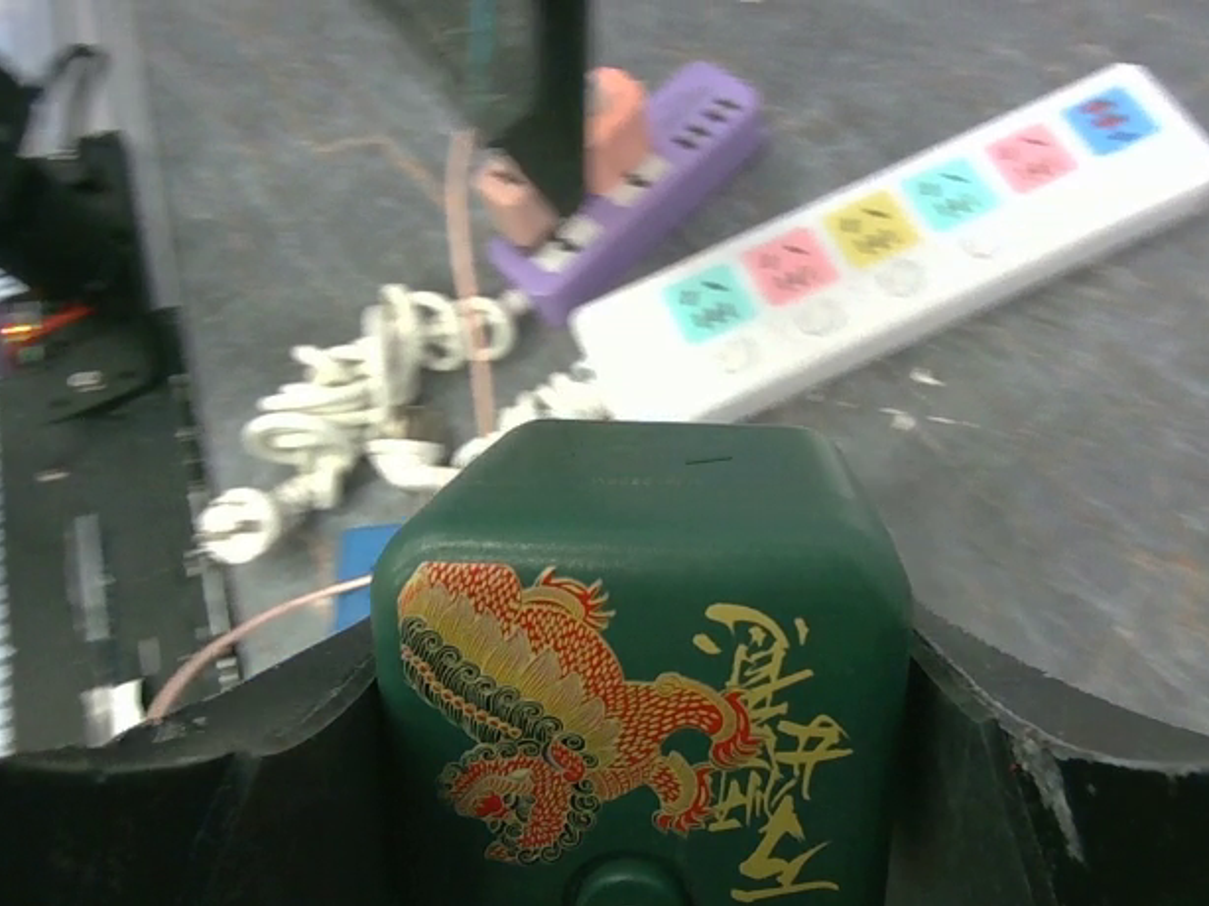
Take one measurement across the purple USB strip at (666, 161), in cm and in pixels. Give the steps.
Physical span ≈ 16.0 cm
Edge pixels: (524, 292), (749, 86)
Span in pixels = √((749 − 524)² + (292 − 86)²) = 305 px
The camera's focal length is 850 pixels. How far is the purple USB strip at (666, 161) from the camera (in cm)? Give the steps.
Depth = focal length × physical span ÷ span in pixels = 850 × 16.0 ÷ 305 = 44.6 cm
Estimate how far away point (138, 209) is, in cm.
51.8
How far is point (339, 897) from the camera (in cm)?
8.4
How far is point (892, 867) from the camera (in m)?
0.107
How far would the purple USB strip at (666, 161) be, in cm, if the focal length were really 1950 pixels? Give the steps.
Depth = focal length × physical span ÷ span in pixels = 1950 × 16.0 ÷ 305 = 102.3 cm
